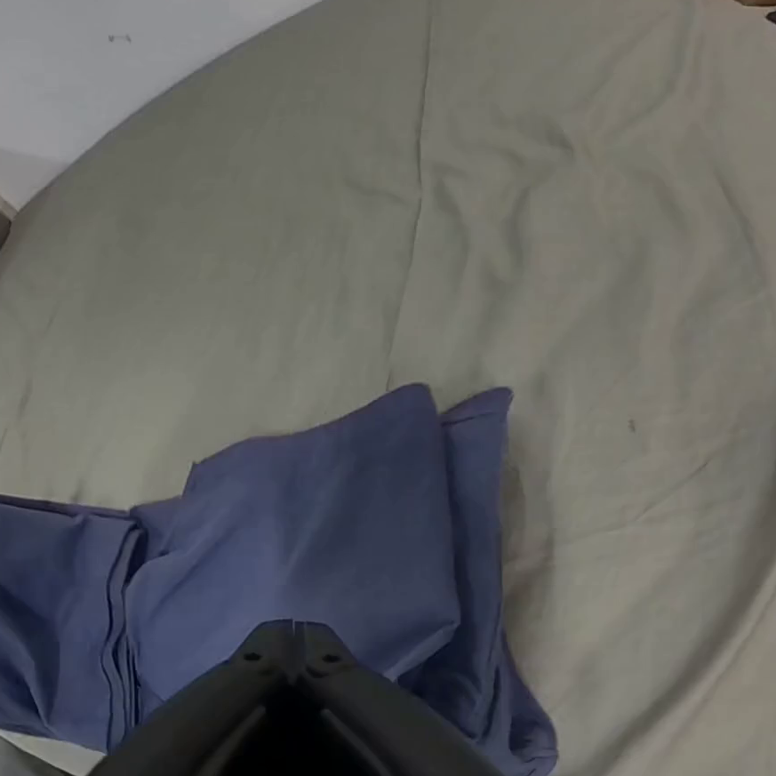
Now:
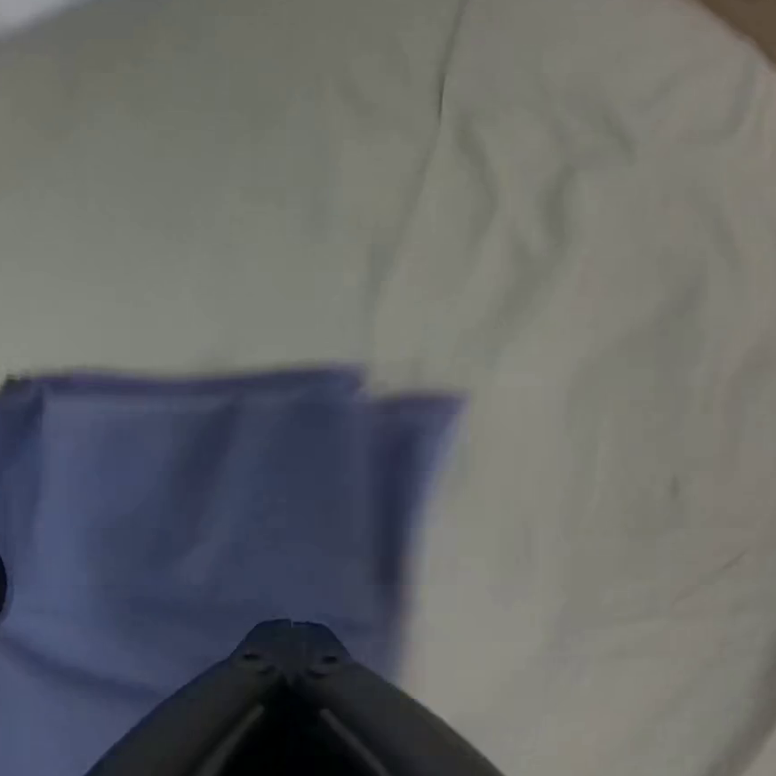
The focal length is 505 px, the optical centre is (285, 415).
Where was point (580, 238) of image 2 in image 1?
[537, 250]
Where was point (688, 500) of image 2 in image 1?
[647, 433]
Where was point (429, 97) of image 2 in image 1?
[409, 162]
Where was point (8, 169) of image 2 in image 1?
[106, 302]
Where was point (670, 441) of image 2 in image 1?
[626, 391]
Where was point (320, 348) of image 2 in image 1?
[358, 392]
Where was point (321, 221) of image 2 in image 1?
[345, 297]
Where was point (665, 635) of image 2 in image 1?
[641, 541]
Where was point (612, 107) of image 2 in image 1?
[558, 112]
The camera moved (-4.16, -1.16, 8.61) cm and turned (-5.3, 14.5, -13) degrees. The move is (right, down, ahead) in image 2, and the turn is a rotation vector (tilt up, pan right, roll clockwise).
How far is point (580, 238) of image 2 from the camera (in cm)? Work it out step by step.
Same point in image 1: (537, 250)
Lens distortion: too large to triangulate
Depth ~ 21.2 cm
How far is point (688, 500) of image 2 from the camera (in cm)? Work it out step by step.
Same point in image 1: (647, 433)
Lens distortion: too large to triangulate
Depth ~ 15.0 cm
